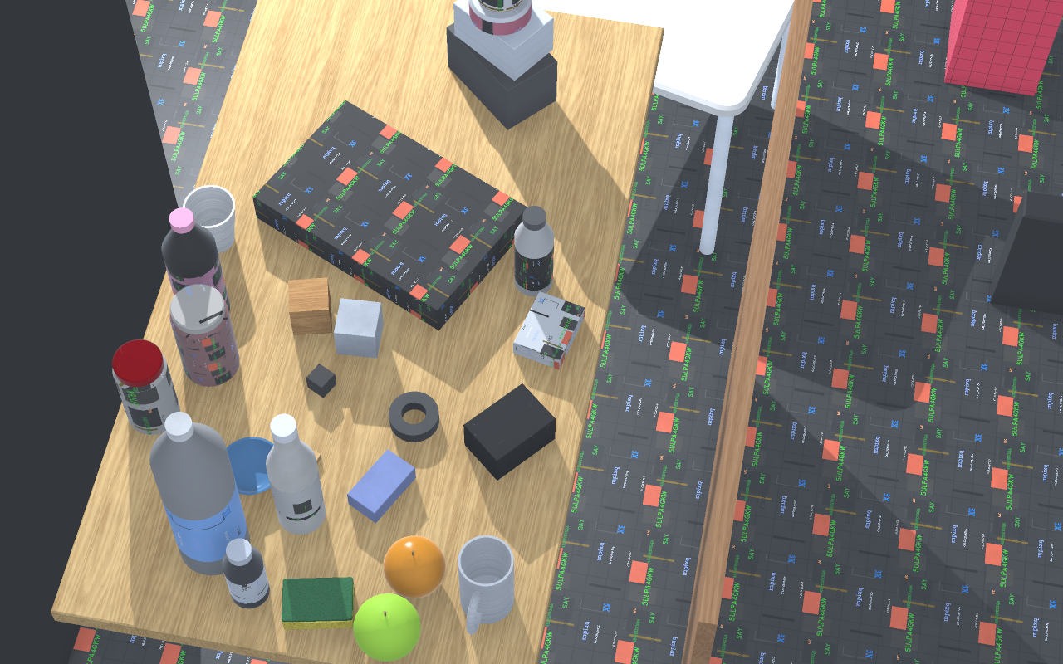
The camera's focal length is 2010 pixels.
the cube near [359, 328] z-depth: 2.60 m
3D dist the cube near [359, 328] to the bottle near [533, 252]: 0.25 m
distance from camera to the spot at [433, 571]: 2.42 m
measured distance the spot at [406, 423] to the box near [390, 213]: 0.31 m
distance from the spot at [383, 178] to the spot at [369, 252]: 0.12 m
distance camera to the spot at [437, 379]: 2.62 m
